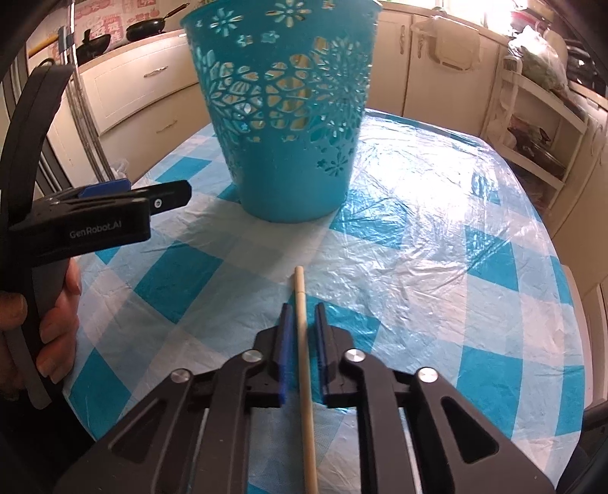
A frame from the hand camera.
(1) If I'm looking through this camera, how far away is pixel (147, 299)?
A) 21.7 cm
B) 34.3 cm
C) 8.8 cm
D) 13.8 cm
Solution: D) 13.8 cm
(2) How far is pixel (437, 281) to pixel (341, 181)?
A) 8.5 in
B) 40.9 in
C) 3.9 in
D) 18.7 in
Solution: C) 3.9 in
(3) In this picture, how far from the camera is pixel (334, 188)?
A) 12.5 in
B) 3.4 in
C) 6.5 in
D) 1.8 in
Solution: C) 6.5 in
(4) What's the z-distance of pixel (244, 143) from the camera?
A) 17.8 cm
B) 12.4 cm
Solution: B) 12.4 cm
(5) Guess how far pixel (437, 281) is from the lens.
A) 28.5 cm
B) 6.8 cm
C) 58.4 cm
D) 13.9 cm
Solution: D) 13.9 cm
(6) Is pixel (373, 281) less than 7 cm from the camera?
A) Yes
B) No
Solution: B) No
